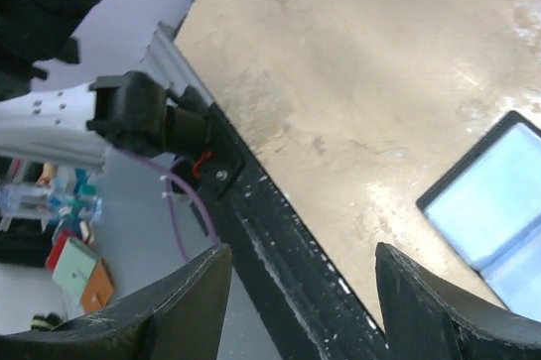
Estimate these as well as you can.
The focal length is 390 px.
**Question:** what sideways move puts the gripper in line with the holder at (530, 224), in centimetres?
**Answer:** 15.6cm right.

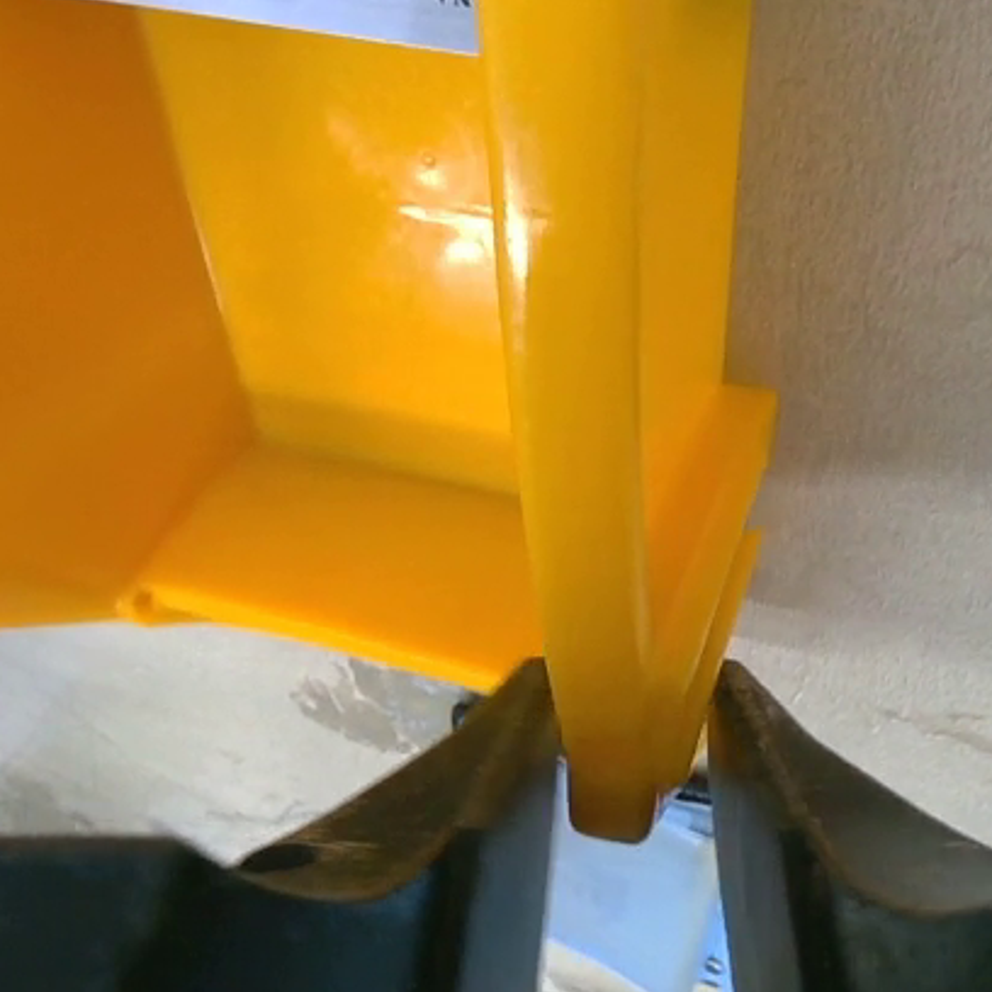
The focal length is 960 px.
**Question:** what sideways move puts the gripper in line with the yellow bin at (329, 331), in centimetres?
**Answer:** 5.5cm left.

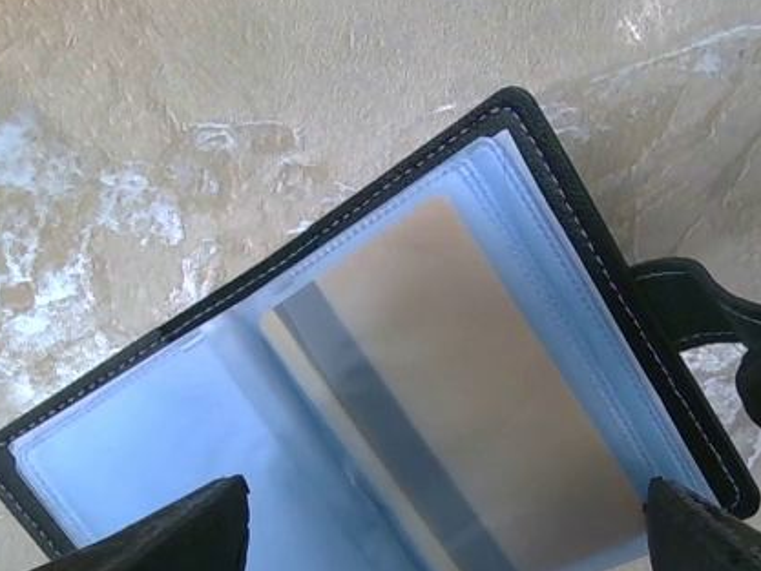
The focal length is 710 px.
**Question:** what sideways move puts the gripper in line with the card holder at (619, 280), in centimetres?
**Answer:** 3.5cm right.

